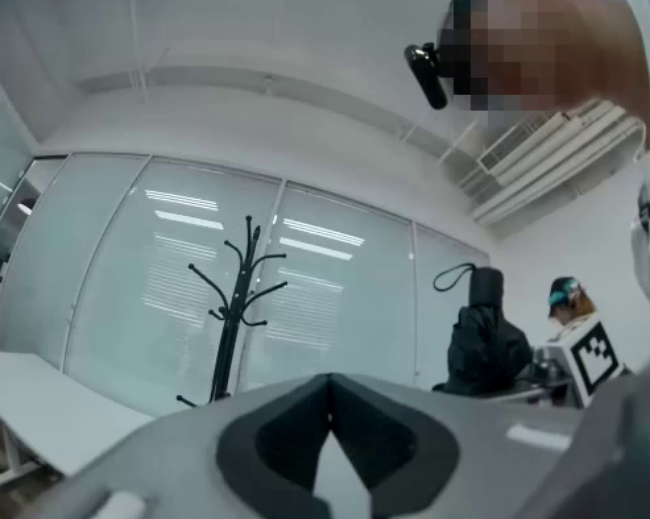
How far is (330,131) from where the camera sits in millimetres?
2067

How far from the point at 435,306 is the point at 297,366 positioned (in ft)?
4.173

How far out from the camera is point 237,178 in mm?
1481

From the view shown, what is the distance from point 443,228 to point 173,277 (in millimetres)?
2470

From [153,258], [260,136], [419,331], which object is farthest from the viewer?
[260,136]

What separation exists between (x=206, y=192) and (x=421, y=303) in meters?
1.926

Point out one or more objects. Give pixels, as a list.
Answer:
- umbrella (483, 336)
- coat rack (237, 298)

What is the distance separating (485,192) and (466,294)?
5.938 ft

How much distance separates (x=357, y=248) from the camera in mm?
1573

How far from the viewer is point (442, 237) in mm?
1964

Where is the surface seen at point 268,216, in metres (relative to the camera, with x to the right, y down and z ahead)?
(-0.414, -0.320, 1.423)

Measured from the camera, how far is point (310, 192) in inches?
64.80

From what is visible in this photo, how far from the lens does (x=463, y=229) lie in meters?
2.151

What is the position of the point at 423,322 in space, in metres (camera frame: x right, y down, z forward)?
(0.818, 0.504, 1.495)

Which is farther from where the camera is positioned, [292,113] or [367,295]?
[292,113]

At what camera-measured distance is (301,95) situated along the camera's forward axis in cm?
211.0

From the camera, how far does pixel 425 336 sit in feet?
4.749

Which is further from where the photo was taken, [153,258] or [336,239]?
[336,239]
